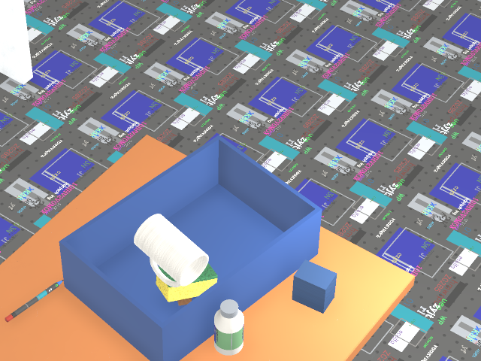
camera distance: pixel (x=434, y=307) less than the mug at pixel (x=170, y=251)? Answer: No
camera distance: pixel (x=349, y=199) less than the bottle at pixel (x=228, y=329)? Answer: No
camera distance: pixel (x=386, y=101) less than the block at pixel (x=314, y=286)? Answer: No
